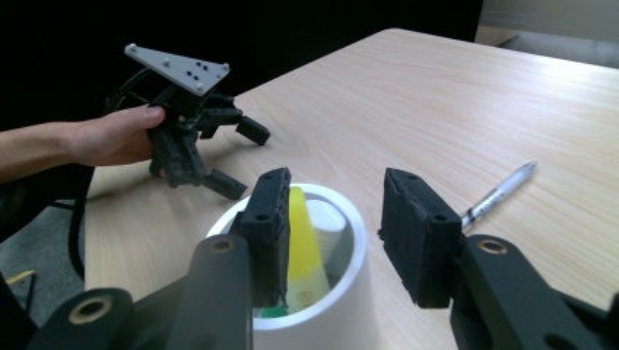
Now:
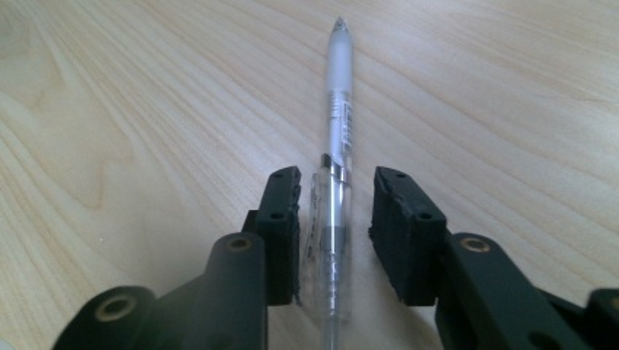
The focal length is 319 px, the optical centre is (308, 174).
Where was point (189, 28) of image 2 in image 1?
[398, 149]
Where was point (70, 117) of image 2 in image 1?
[344, 189]
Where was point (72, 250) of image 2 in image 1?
hidden
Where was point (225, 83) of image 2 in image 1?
[428, 179]
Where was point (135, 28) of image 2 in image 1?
[366, 147]
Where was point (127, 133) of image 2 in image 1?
[379, 199]
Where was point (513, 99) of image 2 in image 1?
[605, 200]
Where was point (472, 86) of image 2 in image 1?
[577, 192]
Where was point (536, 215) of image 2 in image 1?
out of view
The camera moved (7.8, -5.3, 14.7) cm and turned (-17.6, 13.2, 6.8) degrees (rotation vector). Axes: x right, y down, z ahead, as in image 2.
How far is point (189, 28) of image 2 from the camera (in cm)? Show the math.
Same point in image 1: (398, 149)
Lens distortion: small
Without the rotation = (398, 149) rotated by (17.6, -13.2, -6.8) degrees = (316, 41)
Parallax in x = 316 − 189 = 127 px
Pixels from centre = 316 − 308 = 8 px
Depth = (focal length × move right − pixels from centre × move ahead) / parallax = (319 × 7.8 − 8 × 14.7) / 127 = (2488.2 − 117.6) / 127 = 2370.6 / 127 = 18.7 cm
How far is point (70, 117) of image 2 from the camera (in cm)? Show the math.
Same point in image 1: (344, 189)
Lens distortion: small
Without the rotation = (344, 189) rotated by (17.6, -13.2, -6.8) degrees = (265, 89)
Parallax in x = 265 − 70 = 195 px
Pixels from centre = 265 − 308 = -43 px
Depth = (focal length × move right − pixels from centre × move ahead) / parallax = (319 × 7.8 − (-43) × 14.7) / 195 = (2488.2 − (-632.1)) / 195 = 3120.3 / 195 = 16.0 cm
